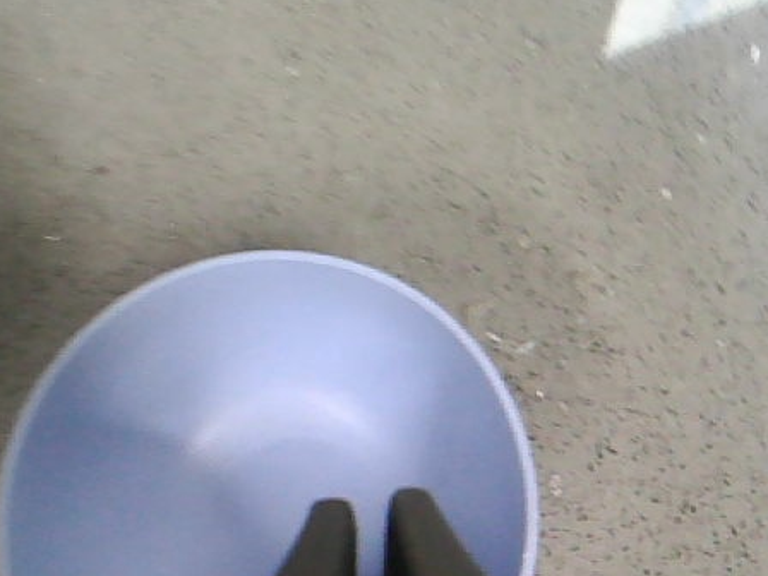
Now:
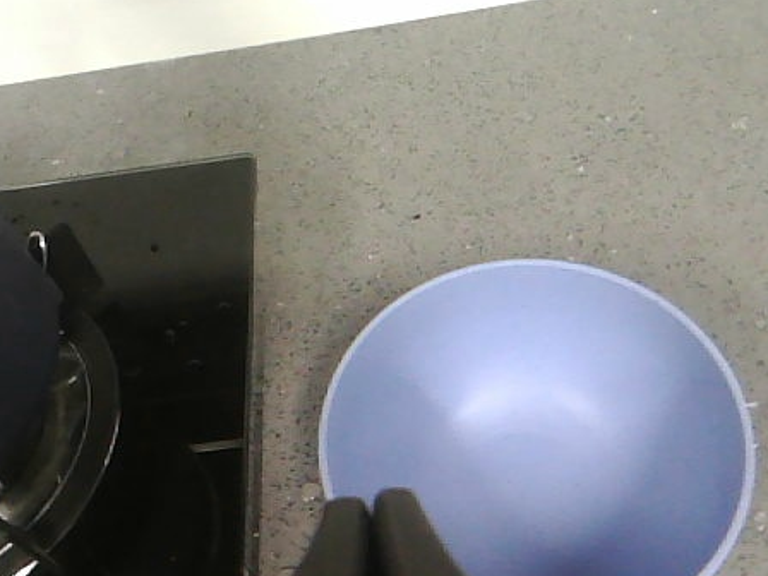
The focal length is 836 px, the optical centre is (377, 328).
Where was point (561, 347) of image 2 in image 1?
[304, 339]
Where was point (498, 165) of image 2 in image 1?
[191, 80]
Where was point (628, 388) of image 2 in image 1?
[390, 376]
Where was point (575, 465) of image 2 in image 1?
[348, 474]
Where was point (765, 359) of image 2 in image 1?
[535, 286]
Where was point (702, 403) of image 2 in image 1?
[472, 404]
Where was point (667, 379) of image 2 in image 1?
[431, 370]
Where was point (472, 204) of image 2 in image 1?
[168, 142]
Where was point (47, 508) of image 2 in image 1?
out of view
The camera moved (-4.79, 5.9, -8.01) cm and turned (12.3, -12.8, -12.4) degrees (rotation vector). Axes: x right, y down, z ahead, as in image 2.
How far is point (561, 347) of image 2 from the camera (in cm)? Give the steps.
Match in image 1: (304, 339)
Lens distortion: small
Without the rotation = (304, 339) rotated by (-12.3, 12.8, 12.4) degrees = (471, 526)
Disparity in y = 526 - 347 = 179 px
Pixels from centre = 526 - 328 = 198 px
Depth = (focal length * move down - pixels from centre * move ahead) / disparity = (836 * 5.9 - 198 * (-8.01)) / 179 = (4932.4 - (-1585.98)) / 179 = 6518.38 / 179 = 36.4 cm
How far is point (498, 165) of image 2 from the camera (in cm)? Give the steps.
Match in image 1: (191, 80)
Lens distortion: small
Without the rotation = (191, 80) rotated by (-12.3, 12.8, 12.4) degrees = (419, 256)
Disparity in y = 256 - 165 = 91 px
Pixels from centre = 256 - 328 = -72 px
Depth = (focal length * move down - pixels from centre * move ahead) / disparity = (836 * 5.9 - (-72) * (-8.01)) / 91 = (4932.4 - 576.72) / 91 = 4355.68 / 91 = 47.9 cm
